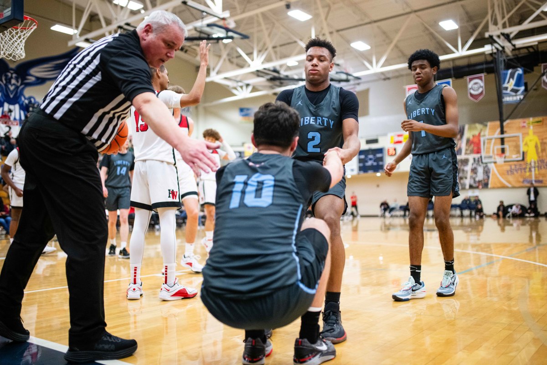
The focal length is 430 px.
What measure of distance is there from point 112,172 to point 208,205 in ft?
5.81

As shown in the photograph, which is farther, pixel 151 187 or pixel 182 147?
pixel 151 187

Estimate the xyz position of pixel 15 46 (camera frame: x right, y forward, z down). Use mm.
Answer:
(-4644, 7699, -2447)

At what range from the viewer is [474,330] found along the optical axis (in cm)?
257

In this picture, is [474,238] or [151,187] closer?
[151,187]

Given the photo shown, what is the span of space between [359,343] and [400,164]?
21124mm

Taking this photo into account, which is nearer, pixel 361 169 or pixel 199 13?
pixel 199 13

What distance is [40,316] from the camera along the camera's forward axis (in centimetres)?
308

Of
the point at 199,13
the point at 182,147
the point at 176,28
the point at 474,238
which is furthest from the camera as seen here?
the point at 199,13

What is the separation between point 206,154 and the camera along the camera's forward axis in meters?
1.73

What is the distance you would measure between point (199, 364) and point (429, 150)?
9.26 feet

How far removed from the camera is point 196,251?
24.4ft

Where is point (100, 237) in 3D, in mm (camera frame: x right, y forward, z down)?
(-909, 2250, 286)

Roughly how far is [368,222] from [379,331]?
54.6 ft

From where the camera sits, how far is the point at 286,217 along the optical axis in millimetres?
1771

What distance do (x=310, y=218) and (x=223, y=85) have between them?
23.8 m

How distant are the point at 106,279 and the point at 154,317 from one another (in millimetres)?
1904

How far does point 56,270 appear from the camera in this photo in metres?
5.37

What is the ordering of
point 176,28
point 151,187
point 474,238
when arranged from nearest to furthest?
point 176,28
point 151,187
point 474,238

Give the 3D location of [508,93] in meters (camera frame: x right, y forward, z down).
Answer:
(8.68, 15.84, -3.28)

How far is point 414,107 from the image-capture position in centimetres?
410

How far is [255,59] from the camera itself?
17141mm

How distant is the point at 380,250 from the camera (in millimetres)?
7273
